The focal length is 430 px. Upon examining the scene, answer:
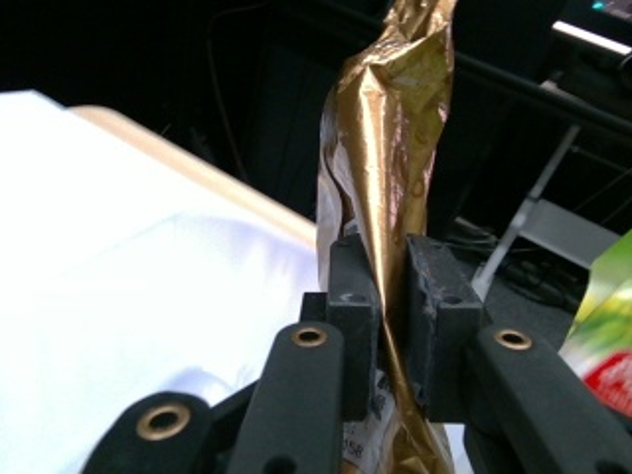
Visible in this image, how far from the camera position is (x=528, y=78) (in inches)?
42.36

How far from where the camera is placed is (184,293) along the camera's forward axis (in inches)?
7.50

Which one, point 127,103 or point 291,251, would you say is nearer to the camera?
point 291,251

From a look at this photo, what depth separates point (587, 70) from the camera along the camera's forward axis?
2.924 feet

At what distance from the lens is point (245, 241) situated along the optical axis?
185 mm

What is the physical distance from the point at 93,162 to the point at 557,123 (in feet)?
4.420

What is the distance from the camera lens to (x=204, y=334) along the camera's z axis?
21.4cm

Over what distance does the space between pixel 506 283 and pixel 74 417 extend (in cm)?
171.0

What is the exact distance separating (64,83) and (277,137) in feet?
1.842

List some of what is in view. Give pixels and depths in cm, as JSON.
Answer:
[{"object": "crumpled packet", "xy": [384, 127], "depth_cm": 9.3}]

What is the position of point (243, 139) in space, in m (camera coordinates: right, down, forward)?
(-0.225, -0.310, 1.378)

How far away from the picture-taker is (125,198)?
328 mm

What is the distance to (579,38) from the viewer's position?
106.4 cm

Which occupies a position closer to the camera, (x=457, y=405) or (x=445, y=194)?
(x=457, y=405)

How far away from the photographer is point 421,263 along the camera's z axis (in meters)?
0.087

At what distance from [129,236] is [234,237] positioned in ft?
0.141

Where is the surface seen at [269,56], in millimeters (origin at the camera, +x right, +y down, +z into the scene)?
(-128, -506, 1210)

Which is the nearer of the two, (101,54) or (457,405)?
(457,405)
